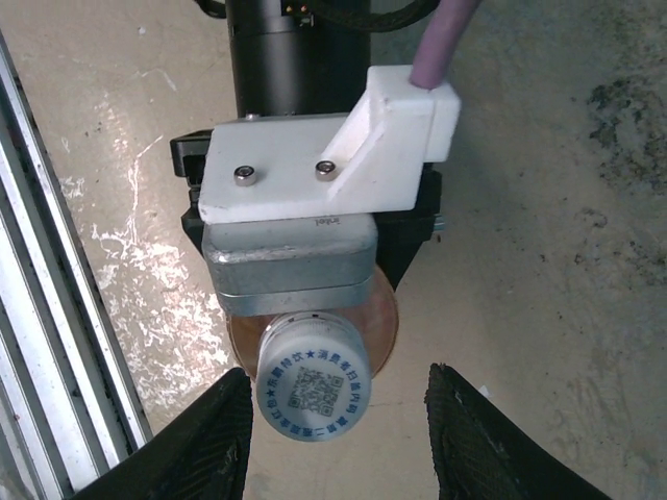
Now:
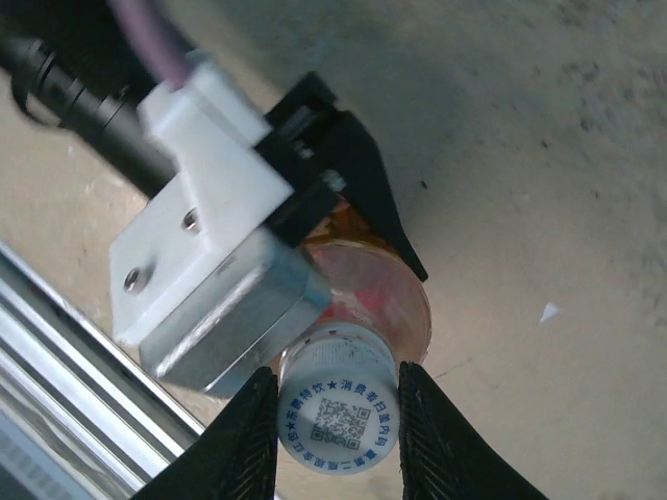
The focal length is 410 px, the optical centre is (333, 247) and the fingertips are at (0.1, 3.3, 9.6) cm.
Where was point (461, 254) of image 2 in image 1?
[438, 310]
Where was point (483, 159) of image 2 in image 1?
[492, 243]
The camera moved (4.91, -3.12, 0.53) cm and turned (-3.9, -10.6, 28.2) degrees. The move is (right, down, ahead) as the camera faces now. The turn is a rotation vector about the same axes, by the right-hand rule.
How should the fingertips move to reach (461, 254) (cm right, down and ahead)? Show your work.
Same point in image 1: (438, 310)
Lens distortion: small
With the camera's turn undone = (438, 310) rotated by (3.9, 10.6, -28.2) degrees = (532, 206)
Disparity in x = 532 − 461 = 71 px
Pixels from centre = 532 − 333 = 199 px
Depth = (focal length × move right − pixels from centre × move ahead) / disparity = (410 × 4.91 − 199 × 0.53) / 71 = (2013.1 − 105.47) / 71 = 1907.63 / 71 = 26.9 cm
Right of the camera = (x − centre x) × depth / focal length = (461 − 333) × 26.9 / 410 = 8.4 cm
Down from the camera = (y − centre y) × depth / focal length = (254 − 247) × 26.9 / 410 = 0.5 cm
Offset = (right, down, depth) − fingertips = (8.4, 0.5, 26.9) − (0.1, 3.3, 9.6) = (8.3, -2.8, 17.3) cm
Between the fingers? no
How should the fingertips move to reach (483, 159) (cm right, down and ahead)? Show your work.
Same point in image 1: (492, 243)
Lens distortion: small
With the camera's turn undone = (492, 243) rotated by (3.9, 10.6, -28.2) degrees = (555, 112)
Disparity in x = 555 − 483 = 72 px
Pixels from centre = 555 − 333 = 222 px
Depth = (focal length × move right − pixels from centre × move ahead) / disparity = (410 × 4.91 − 222 × 0.53) / 72 = (2013.1 − 117.66) / 72 = 1895.44 / 72 = 26.3 cm
Right of the camera = (x − centre x) × depth / focal length = (483 − 333) × 26.3 / 410 = 9.6 cm
Down from the camera = (y − centre y) × depth / focal length = (159 − 247) × 26.3 / 410 = -5.6 cm
Offset = (right, down, depth) − fingertips = (9.6, -5.6, 26.3) − (0.1, 3.3, 9.6) = (9.5, -8.9, 16.7) cm
Between the fingers? no
